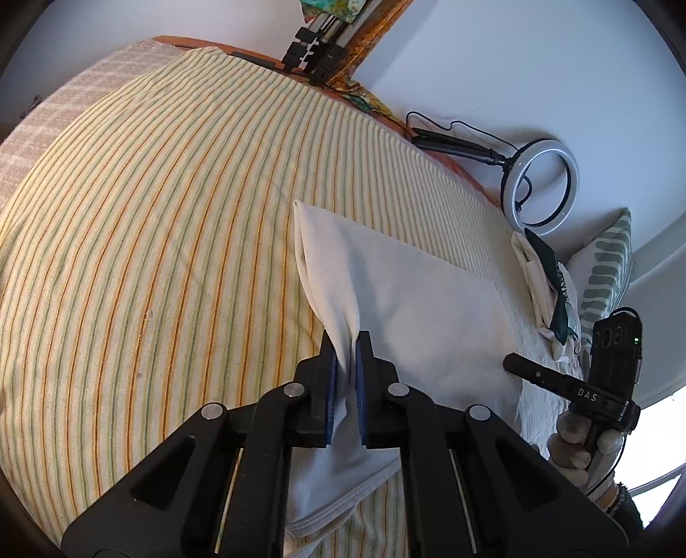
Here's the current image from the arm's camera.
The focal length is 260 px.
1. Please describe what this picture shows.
Two robotic grippers, one of them close to the camera, are at a pale cloth on a striped cover, with a ring-shaped lamp and a striped pillow in the background.
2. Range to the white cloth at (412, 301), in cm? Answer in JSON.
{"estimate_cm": 16.7}
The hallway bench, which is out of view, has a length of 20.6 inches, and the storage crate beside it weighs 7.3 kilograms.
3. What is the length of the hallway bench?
The hallway bench is 20.6 inches long.
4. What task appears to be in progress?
Folding or handling a cloth.
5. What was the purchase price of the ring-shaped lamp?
The photo cannot show this.
